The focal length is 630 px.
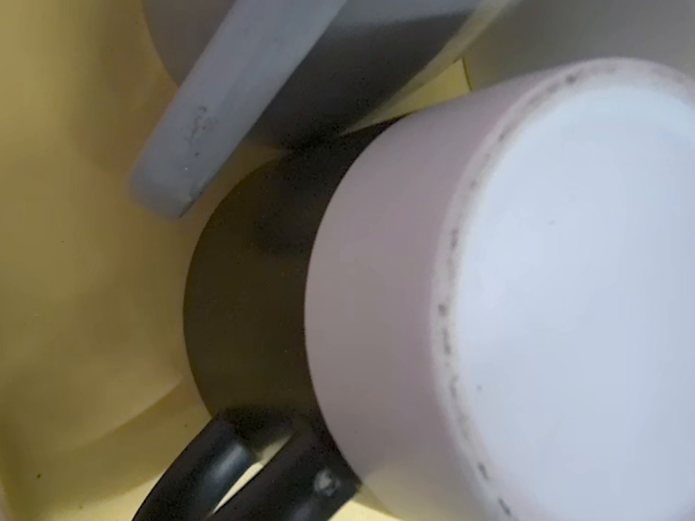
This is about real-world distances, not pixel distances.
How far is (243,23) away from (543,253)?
2.25 inches

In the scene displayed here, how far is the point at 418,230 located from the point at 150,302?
0.097 m

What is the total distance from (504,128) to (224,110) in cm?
5.1

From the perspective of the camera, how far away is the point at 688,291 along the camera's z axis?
0.097 metres

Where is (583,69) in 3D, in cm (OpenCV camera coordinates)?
(3.1, -2.4, 8.9)

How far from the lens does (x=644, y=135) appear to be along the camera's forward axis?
0.094 metres

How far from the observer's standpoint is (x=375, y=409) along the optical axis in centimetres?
9.0

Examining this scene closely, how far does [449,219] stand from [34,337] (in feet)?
0.370

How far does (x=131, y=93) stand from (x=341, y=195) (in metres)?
0.084

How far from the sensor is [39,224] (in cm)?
14.8

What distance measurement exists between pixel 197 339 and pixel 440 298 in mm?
88

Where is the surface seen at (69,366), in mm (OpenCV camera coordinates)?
(-70, 25, 149)

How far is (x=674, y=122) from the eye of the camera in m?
0.096

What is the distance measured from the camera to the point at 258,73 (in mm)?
106

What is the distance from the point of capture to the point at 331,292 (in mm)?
97

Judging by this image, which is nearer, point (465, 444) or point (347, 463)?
point (465, 444)

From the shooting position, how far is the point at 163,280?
16.1cm

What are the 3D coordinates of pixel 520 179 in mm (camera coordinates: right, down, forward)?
(22, -10, 85)

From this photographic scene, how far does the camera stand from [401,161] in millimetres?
95
